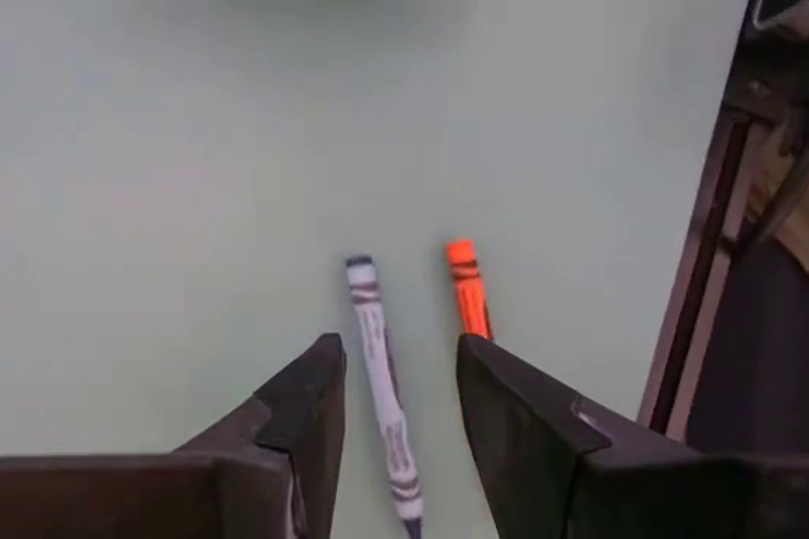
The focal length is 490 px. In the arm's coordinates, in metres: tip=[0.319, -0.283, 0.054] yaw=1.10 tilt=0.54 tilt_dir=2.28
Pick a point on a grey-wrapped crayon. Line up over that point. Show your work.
Grey-wrapped crayon: at (381, 399)
Going straight down, the gripper lands at: (351, 354)
Error right in the image ≈ 0.010 m
Error up in the image ≈ -0.014 m
Image right, in the arm's axes = (cos(yaw), sin(yaw)) = (cos(1.10), sin(1.10)) = (0.454, 0.891)
Image up, in the arm's axes = (-sin(yaw), cos(yaw)) = (-0.891, 0.454)
Move = error right × image right + error up × image up = 0.010 × (0.454, 0.891) + (-0.014) × (-0.891, 0.454) = (0.017, 0.003) m
New position = tip + move = (0.319, -0.283) + (0.017, 0.003) = (0.336, -0.280) m
Length of the move = √(0.017² + 0.003²) = 0.017 m
Lined up before the move (within 0.02 m)? 0.017 < 0.02, so yes
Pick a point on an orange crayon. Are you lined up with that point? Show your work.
Orange crayon: at (469, 289)
Going straight down, the gripper lands at: (351, 354)
Error right in the image ≈ 0.036 m
Error up in the image ≈ 0.022 m
Image right, in the arm's axes = (cos(yaw), sin(yaw)) = (cos(1.10), sin(1.10)) = (0.454, 0.891)
Image up, in the arm's axes = (-sin(yaw), cos(yaw)) = (-0.891, 0.454)
Move = error right × image right + error up × image up = 0.036 × (0.454, 0.891) + 0.022 × (-0.891, 0.454) = (-0.003, 0.042) m
New position = tip + move = (0.319, -0.283) + (-0.003, 0.042) = (0.316, -0.241) m
Length of the move = √((-0.003)² + 0.042²) = 0.042 m
Lined up (within 0.02 m)? 0.042 ≥ 0.02, so no
